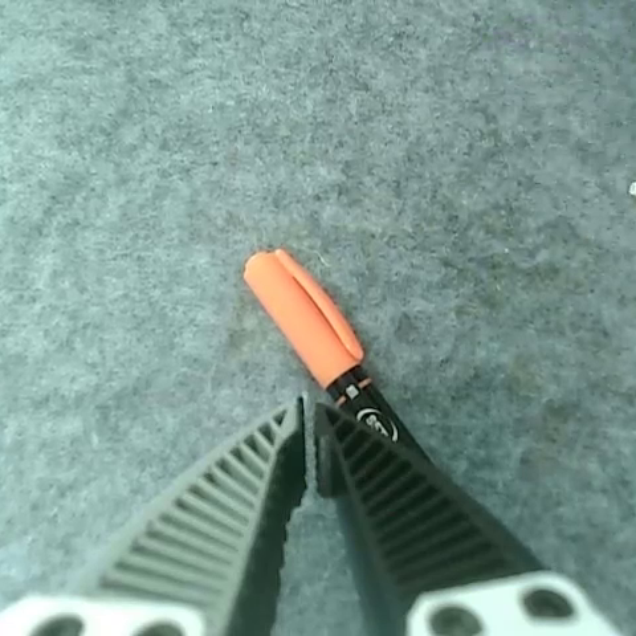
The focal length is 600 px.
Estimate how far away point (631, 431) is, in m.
0.16
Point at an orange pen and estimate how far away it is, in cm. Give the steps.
Position in the image: (309, 318)
Endpoints: (312, 374), (358, 341)
Apparent span = sqrt((358 - 312)**2 + (374 - 341)**2) = 57 px
Real span ~ 1.5 cm
Depth = focal length * real span / apparent span = 600 * 1.5 / 57 = 15.8 cm
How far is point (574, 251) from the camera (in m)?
0.18
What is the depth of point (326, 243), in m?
0.17
